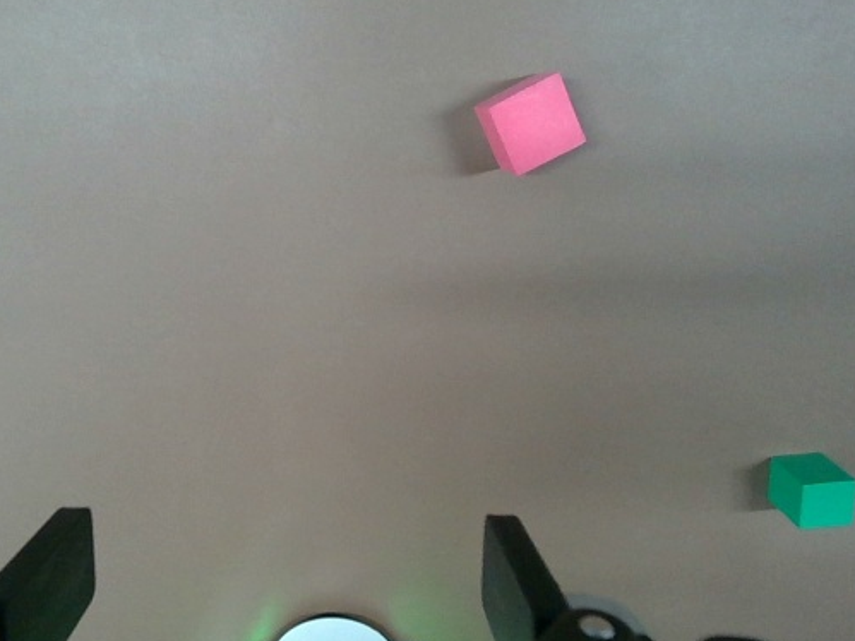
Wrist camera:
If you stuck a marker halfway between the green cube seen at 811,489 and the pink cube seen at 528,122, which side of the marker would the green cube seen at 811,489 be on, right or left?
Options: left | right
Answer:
right
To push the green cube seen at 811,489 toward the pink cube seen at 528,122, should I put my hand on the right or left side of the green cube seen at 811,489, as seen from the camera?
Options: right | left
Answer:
right
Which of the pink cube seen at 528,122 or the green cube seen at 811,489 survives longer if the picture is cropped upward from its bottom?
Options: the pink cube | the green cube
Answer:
the pink cube
